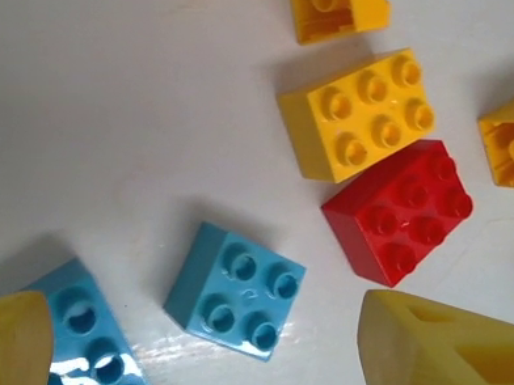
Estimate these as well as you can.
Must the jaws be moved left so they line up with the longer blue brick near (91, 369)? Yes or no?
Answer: yes
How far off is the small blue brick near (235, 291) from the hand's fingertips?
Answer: Around 63 millimeters, I'd say.
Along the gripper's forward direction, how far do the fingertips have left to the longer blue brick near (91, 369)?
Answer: Approx. 24 millimeters.
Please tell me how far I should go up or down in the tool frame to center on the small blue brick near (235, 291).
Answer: The gripper should go 39 millimeters down.
